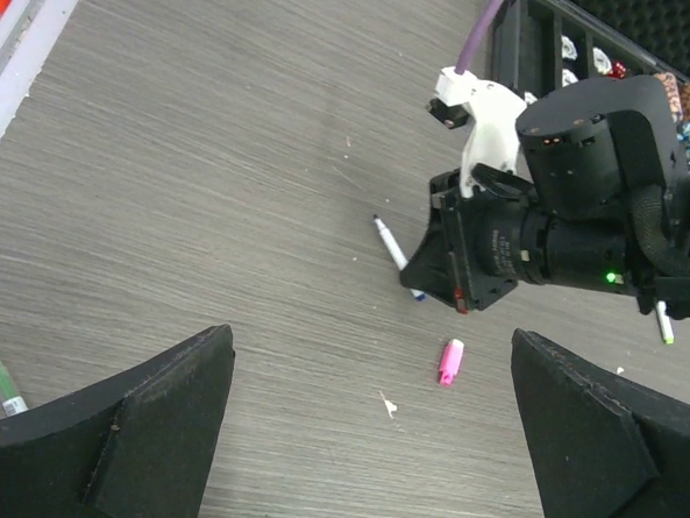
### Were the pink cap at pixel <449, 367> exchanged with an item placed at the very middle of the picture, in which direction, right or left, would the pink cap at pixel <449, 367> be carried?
left

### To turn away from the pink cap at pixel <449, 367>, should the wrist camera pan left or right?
left

